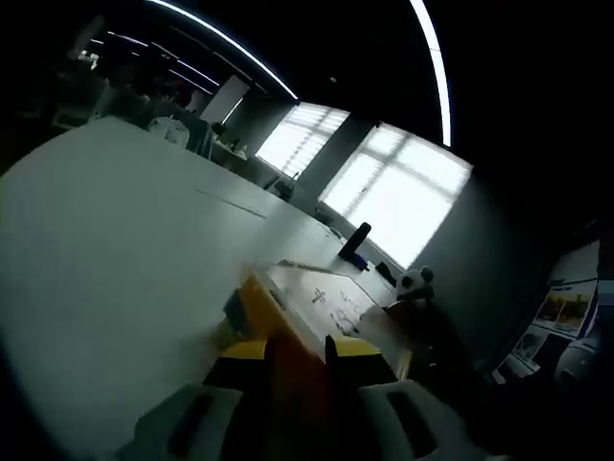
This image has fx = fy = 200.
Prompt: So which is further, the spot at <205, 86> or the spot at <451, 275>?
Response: The spot at <205, 86>, by depth.

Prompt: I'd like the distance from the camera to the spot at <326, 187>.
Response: About 10 feet.

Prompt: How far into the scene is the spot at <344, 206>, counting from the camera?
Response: The camera is 9 feet from the spot at <344, 206>.

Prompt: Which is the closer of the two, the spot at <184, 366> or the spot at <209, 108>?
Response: The spot at <184, 366>.

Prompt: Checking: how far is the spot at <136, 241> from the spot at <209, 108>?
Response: approx 19 feet

